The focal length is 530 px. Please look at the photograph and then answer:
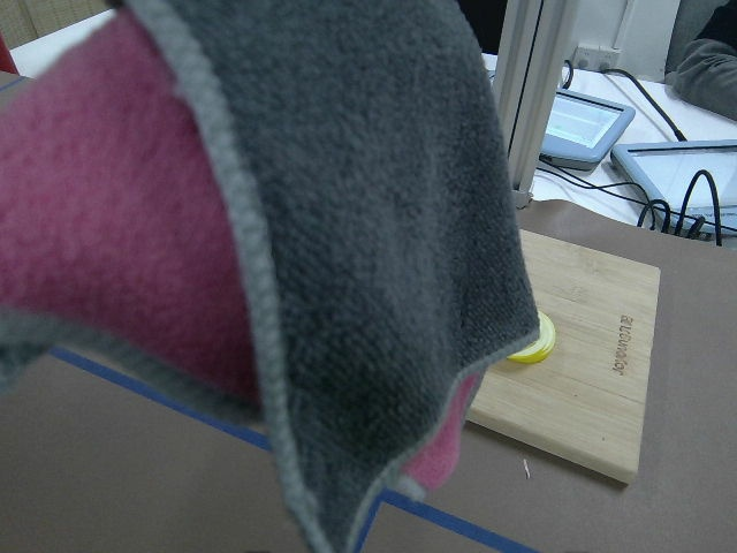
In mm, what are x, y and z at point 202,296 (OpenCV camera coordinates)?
(-28, 4, 88)

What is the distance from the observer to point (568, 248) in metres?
0.549

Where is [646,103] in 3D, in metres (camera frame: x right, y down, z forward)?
(0.545, -0.338, 1.047)

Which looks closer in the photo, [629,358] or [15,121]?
[15,121]

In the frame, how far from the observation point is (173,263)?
0.085m

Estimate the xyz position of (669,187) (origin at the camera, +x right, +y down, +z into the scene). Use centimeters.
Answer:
(44.7, -13.1, 79.4)

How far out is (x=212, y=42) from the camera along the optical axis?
0.083 m

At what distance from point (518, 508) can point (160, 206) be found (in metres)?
0.363

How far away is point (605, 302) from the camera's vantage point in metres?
0.495

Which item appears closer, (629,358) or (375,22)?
(375,22)

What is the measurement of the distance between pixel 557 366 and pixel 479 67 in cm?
36.3

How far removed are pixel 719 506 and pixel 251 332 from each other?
418 millimetres

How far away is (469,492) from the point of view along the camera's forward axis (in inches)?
14.92

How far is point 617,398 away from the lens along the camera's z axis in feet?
1.377

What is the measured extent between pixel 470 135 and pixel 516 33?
435mm

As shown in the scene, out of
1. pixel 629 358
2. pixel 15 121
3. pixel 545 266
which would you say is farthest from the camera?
pixel 545 266

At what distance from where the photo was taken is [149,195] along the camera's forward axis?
8.4 cm

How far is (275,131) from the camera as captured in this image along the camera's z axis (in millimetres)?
87

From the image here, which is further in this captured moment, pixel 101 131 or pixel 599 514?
pixel 599 514

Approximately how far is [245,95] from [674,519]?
0.415 m

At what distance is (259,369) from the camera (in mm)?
92

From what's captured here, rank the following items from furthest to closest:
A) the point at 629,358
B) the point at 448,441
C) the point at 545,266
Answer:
the point at 545,266 > the point at 629,358 > the point at 448,441

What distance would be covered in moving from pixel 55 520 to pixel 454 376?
1.169ft
